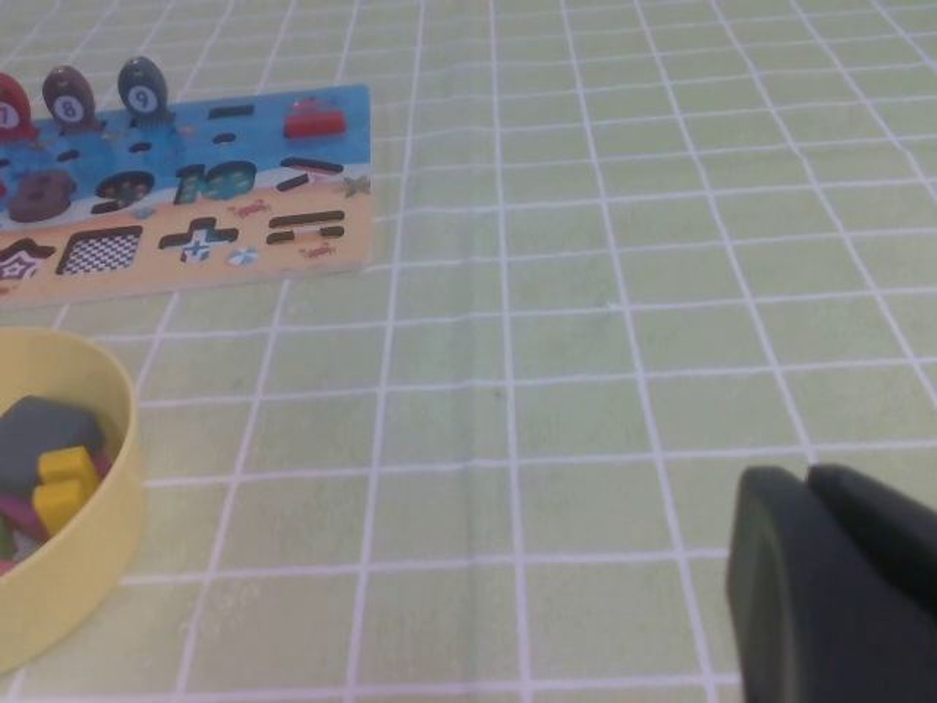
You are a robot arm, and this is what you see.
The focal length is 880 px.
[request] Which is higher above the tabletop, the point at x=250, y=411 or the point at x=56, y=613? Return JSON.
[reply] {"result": "point at x=56, y=613"}
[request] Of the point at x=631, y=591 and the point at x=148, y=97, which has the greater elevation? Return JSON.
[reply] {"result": "point at x=148, y=97"}
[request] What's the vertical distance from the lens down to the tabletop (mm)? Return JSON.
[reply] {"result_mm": 229}
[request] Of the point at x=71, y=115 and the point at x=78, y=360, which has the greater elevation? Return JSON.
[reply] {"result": "point at x=78, y=360"}
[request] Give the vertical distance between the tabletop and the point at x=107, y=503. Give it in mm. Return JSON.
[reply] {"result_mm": 43}
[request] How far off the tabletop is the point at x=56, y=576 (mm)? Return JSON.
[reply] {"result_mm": 35}
